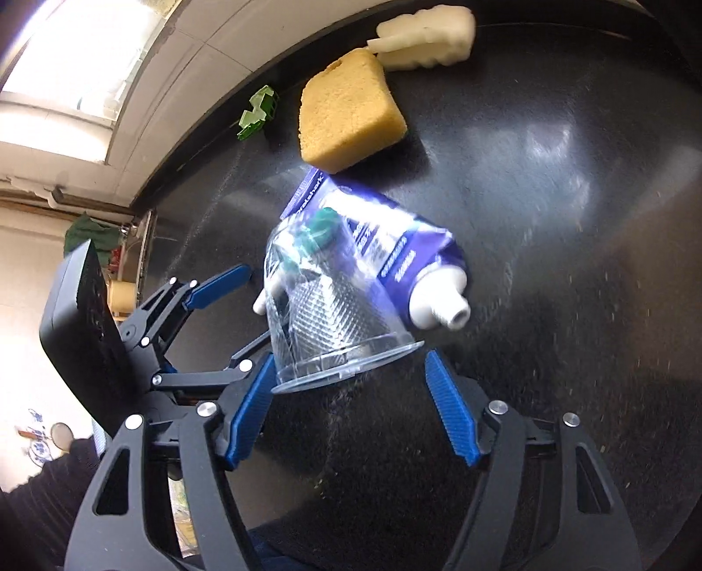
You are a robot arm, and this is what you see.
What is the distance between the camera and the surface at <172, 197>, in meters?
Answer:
0.399 meters
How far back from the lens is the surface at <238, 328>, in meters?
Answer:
0.217 meters
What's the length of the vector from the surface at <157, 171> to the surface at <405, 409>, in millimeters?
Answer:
607 millimeters
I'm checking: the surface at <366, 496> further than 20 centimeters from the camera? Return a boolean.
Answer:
False
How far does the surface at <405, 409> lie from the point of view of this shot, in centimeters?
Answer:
13.1 centimeters
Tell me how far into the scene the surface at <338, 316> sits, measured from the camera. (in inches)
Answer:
4.4 inches
